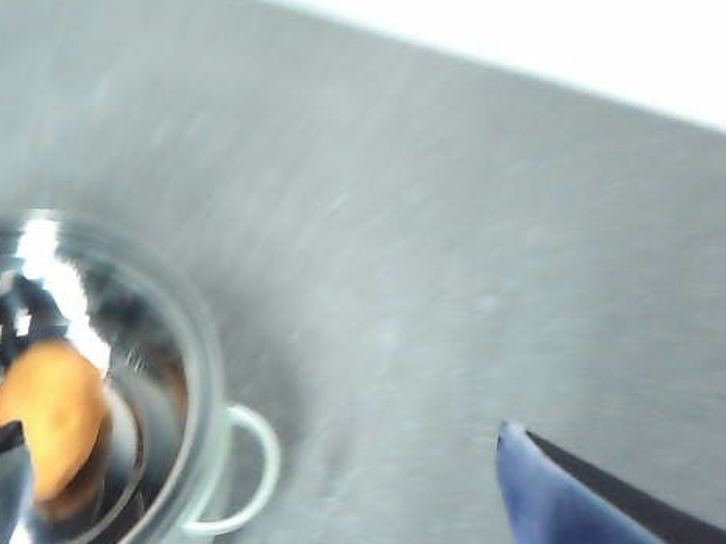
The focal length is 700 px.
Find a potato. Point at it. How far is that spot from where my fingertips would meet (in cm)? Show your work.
Where the fingertips would meet: at (264, 438), depth ≈ 13.4 cm
Potato: at (49, 415), depth ≈ 40.3 cm
Forward = object depth - fingertip depth = 40.3 - 13.4 = 26.9 cm
Right of the fingertips ≈ -12.3 cm
Down from the fingertips ≈ 3.9 cm
Total distance = √(forward² + right² + down²) = √(26.9² + (-12.3)² + 3.9²) = 29.8 cm
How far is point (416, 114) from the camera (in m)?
0.680
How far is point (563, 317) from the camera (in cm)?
56.8
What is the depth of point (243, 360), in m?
0.547
